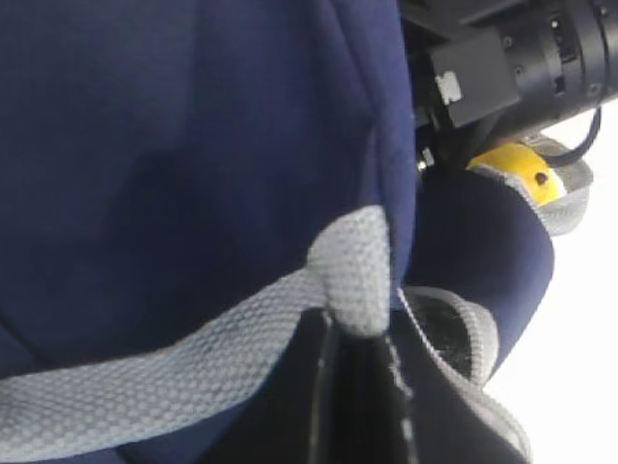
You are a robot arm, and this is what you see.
depth from camera for the surface at [406, 351]
=> Relative to the camera, the surface at [406, 351] sits at a depth of 3.9 inches.
Can you tell how far the surface at [471, 435] is from the camera?
=> The camera depth at the surface at [471, 435] is 3.2 inches.
How far away from the viewer does the surface at [610, 338] sit?
=> From the lens, the surface at [610, 338] is about 13.7 inches away.
What's the straight distance from the surface at [610, 338] over to the surface at [574, 264]?
=> A straight line from the surface at [610, 338] to the surface at [574, 264] would be 1.6 inches long.
Estimate the distance between the camera and the surface at [574, 264].
=> The estimated depth of the surface at [574, 264] from the camera is 13.9 inches.
Give me the difference in range between the surface at [614, 414] and the surface at [405, 356], the first being farther.
=> The offset in depth of the surface at [614, 414] relative to the surface at [405, 356] is 9.5 inches.
Quick one: depth of the surface at [338, 312]?
=> Along the camera's viewing axis, the surface at [338, 312] is 4.3 inches out.
